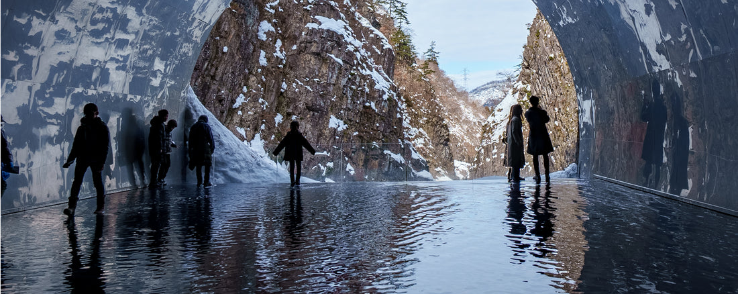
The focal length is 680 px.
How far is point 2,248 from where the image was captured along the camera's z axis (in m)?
6.13

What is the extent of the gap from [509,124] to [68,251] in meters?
10.5

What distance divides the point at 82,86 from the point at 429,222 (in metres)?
7.07

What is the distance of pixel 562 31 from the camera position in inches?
620

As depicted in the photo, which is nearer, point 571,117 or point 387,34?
point 571,117

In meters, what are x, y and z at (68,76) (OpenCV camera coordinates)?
(-4.84, -1.13, 10.95)

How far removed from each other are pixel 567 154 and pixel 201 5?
18551mm

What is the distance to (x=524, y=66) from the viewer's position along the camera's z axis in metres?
40.4

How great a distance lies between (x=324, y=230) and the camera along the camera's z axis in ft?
23.3

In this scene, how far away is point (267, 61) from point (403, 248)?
138 feet

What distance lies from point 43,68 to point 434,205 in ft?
20.0

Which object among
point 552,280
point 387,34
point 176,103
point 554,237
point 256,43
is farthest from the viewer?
point 387,34

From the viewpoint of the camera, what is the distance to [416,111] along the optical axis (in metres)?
71.2

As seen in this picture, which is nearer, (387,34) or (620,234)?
(620,234)

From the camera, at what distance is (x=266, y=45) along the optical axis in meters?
47.0

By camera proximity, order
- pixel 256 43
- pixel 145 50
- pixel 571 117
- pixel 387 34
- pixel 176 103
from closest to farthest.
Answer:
pixel 145 50 < pixel 176 103 < pixel 571 117 < pixel 256 43 < pixel 387 34

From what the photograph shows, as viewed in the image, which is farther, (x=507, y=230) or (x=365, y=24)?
(x=365, y=24)

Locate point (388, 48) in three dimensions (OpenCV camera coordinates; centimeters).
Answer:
(168, -865, 5972)

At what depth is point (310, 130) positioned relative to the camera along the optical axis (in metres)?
48.7

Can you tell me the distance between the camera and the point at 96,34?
11.3m

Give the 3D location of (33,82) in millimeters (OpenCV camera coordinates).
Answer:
(-4875, -932, 9867)

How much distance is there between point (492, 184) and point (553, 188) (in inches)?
90.1

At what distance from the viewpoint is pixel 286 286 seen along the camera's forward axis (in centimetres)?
429
